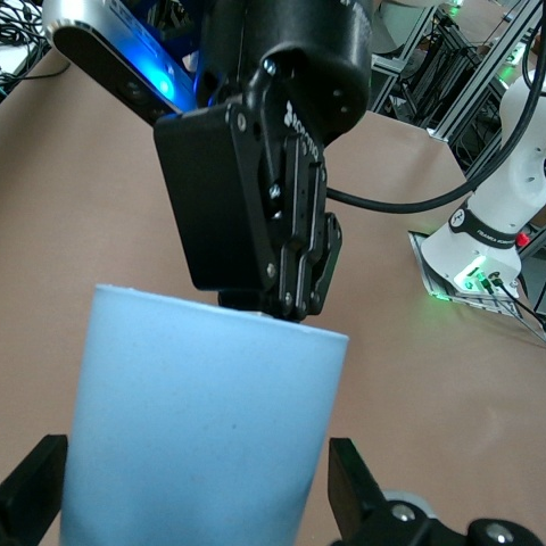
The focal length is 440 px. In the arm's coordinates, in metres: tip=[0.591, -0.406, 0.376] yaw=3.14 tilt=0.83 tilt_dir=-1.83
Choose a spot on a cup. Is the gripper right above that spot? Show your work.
Cup: pixel (201, 431)
Spot straight below the gripper: (199, 444)
Offset right in the image: about -0.009 m
Offset up in the image: about -0.012 m (measured parallel to the ground, though from here the point appears above the landing spot)
Image right, in the arm's axes = (cos(yaw), sin(yaw)) = (cos(3.14), sin(3.14)) = (-1.000, 0.002)
Image up, in the arm's axes = (-sin(yaw), cos(yaw)) = (-0.002, -1.000)
Move = offset right * image right + offset up * image up = -0.009 * (-1.000, 0.002) + (-0.012) * (-0.002, -1.000) = (0.009, 0.012) m
New position = tip + move = (0.591, -0.406) + (0.009, 0.012) = (0.600, -0.394) m
Length of the move = sqrt(0.009^2 + 0.012^2) = 0.015 m
Lined up (within 0.02 m)? 0.015 < 0.02, so yes
